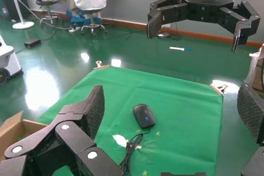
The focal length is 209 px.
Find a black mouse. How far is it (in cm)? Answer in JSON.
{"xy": [144, 115], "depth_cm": 67.0}
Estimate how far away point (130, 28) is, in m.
3.56
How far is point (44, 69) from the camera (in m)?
2.41
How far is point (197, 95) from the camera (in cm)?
82.2
